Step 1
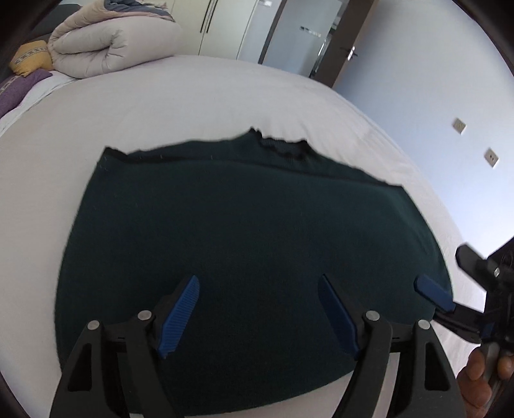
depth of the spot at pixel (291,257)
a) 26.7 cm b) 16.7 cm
b
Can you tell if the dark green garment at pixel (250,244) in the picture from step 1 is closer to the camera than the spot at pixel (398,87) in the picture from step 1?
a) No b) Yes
b
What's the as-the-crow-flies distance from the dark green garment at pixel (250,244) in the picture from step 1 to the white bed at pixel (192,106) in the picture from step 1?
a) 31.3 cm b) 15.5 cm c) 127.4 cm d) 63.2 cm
a
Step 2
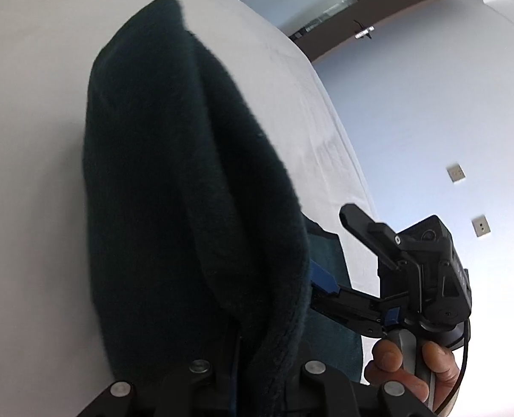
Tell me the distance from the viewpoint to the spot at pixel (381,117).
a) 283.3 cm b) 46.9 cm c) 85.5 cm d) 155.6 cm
d
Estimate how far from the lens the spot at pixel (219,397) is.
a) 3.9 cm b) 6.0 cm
b
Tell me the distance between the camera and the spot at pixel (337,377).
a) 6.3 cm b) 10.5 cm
a
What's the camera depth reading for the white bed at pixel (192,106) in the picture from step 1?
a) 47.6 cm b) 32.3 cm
b
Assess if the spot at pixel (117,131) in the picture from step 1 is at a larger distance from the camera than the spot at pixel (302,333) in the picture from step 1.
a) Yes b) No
a
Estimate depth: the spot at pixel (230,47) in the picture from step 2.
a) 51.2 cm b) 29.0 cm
a
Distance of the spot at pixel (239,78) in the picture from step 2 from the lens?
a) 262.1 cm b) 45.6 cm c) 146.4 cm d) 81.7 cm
b
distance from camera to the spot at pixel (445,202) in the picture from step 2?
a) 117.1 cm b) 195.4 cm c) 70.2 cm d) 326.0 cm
a
